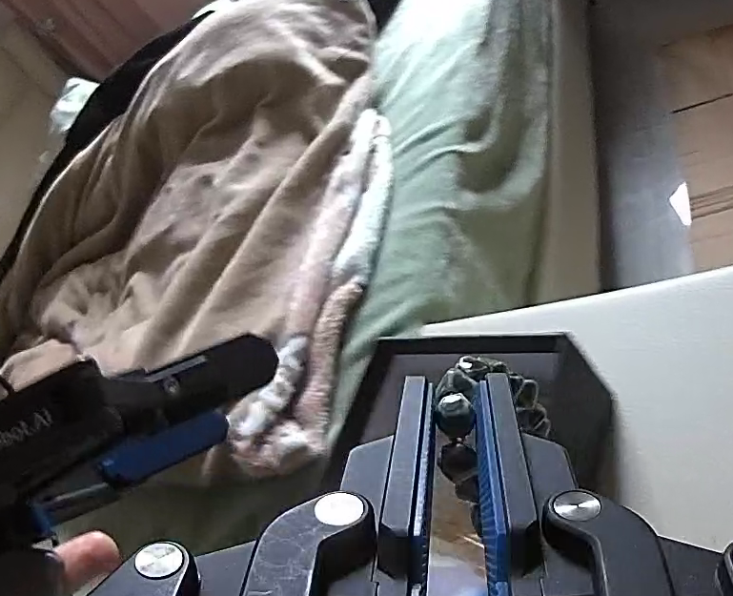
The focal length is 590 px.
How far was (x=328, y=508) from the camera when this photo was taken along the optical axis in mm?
82

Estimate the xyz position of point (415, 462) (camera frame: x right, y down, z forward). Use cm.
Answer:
(0.8, 2.7, 9.4)

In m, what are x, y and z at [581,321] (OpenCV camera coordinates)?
(0.109, 0.013, 0.285)

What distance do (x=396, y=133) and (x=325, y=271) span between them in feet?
0.644

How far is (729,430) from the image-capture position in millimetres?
203

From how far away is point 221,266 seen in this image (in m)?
0.470

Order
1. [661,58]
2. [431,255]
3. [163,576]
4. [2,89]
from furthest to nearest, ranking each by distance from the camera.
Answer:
[2,89] → [661,58] → [431,255] → [163,576]

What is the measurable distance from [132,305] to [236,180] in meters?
0.158

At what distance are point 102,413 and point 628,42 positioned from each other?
1.330 m

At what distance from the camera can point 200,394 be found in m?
0.166

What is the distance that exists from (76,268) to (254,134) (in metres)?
0.387

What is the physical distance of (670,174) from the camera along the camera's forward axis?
0.857 m

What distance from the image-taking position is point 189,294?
46.2 cm

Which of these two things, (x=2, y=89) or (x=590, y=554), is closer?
(x=590, y=554)

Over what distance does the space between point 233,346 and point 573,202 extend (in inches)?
23.70

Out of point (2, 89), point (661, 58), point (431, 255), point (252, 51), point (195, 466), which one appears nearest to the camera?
point (195, 466)

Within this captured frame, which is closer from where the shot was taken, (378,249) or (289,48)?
(378,249)

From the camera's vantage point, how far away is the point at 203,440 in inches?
9.98

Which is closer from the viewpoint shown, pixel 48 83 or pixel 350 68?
pixel 350 68

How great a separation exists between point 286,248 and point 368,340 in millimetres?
116

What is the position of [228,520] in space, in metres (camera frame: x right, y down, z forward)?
(-0.097, 0.151, 0.374)

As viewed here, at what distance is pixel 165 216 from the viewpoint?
1.837 ft

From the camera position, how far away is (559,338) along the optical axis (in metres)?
0.217
